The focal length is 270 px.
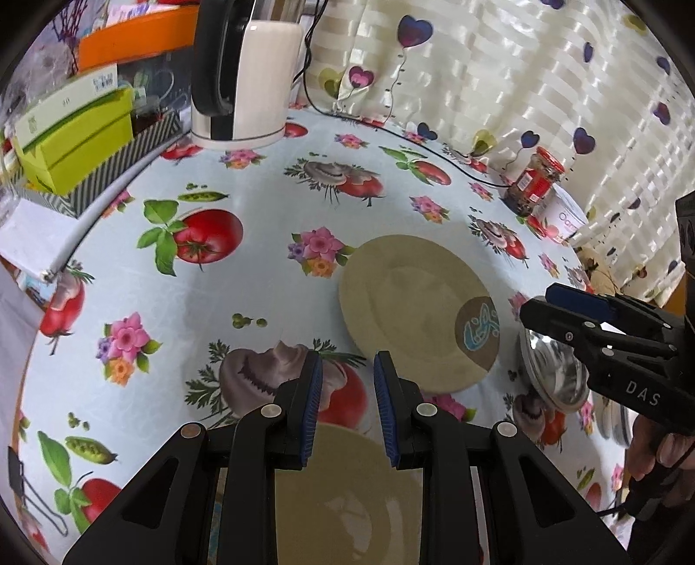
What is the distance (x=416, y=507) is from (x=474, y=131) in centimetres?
59.9

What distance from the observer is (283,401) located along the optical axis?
0.272 feet

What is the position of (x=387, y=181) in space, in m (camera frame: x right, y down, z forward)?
(0.056, -0.145, 0.328)

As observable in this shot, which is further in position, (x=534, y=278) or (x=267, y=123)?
(x=534, y=278)

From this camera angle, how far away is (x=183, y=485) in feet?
0.134

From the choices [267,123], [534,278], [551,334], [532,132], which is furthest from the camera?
[532,132]

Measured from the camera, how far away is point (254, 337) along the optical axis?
0.176 meters

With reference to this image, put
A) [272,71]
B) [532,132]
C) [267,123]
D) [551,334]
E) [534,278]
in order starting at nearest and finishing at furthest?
1. [551,334]
2. [272,71]
3. [267,123]
4. [534,278]
5. [532,132]

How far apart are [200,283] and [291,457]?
0.548 feet

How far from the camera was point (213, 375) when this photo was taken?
154 mm

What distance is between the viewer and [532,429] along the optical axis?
0.609 feet

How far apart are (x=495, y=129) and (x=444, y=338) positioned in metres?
0.471

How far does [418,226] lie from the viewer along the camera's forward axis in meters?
0.290

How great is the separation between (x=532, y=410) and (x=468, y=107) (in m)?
0.509

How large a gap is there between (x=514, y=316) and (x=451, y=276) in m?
0.099

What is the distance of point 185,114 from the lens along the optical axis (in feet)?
1.074

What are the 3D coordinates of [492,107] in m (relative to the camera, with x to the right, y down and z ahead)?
(0.288, -0.362, 0.371)

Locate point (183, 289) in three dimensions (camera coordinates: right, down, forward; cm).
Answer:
(-12.5, -0.1, 17.9)

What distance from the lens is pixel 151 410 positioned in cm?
12.8

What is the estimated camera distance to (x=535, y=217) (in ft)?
1.440

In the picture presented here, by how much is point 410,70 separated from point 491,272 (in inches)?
14.20

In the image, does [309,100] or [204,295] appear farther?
[309,100]

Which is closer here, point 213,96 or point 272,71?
point 213,96
